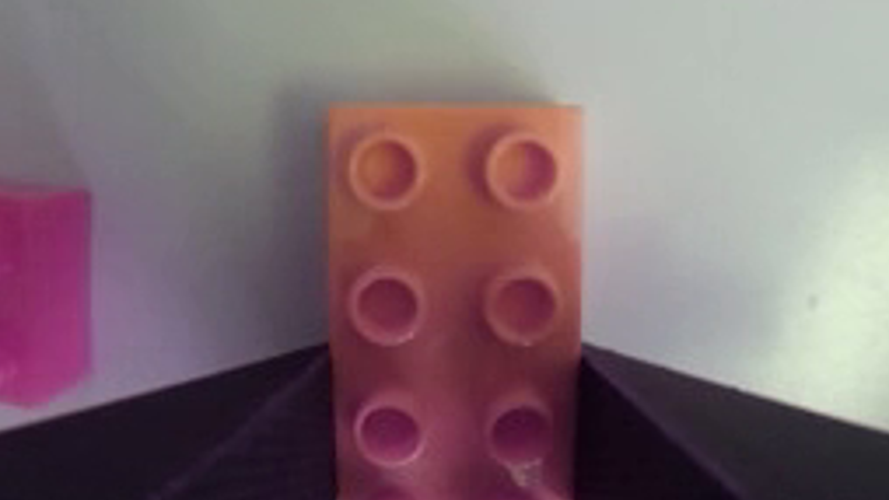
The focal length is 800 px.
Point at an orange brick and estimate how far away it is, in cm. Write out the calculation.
Pixel: (453, 176)
Opposite edges: (330, 339), (579, 339)
Apparent size = 579 - 330 = 249 px
True size ≈ 3.3 cm
Depth = focal length × true size / apparent size = 800 × 3.3 / 249 = 10.6 cm
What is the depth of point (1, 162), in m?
0.116
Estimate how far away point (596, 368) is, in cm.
9.3
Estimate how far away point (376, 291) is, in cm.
10.4
